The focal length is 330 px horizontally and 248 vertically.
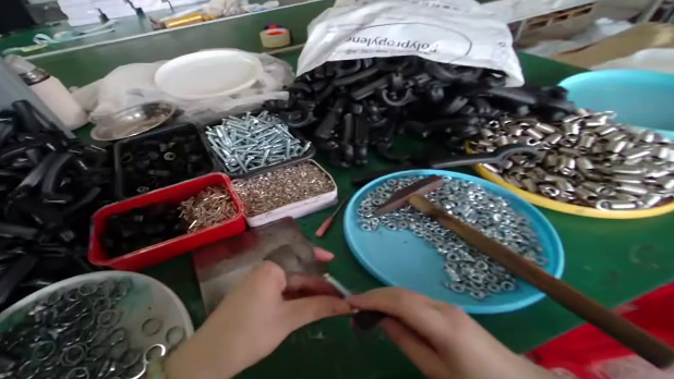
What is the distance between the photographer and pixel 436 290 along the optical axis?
43.9cm

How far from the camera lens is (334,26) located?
0.616 m

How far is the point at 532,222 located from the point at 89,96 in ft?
3.180

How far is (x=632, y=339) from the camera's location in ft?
1.207

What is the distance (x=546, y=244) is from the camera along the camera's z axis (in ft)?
1.566

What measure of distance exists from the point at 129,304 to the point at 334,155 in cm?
40.5

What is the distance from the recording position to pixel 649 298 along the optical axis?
0.889 metres

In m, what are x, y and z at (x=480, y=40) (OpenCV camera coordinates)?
(0.253, -0.350, 0.582)

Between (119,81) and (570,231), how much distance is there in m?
0.932

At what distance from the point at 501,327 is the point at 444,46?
1.796 ft

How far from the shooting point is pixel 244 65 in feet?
2.544

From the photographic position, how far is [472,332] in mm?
291

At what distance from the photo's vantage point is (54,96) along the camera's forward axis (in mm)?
642

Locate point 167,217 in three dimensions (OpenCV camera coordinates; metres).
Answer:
(-0.242, 0.053, 0.463)

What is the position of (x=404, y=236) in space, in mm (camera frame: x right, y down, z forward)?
(84, 77, 495)

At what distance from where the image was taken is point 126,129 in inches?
26.94

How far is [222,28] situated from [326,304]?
2.174m

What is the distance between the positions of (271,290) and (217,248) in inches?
8.16
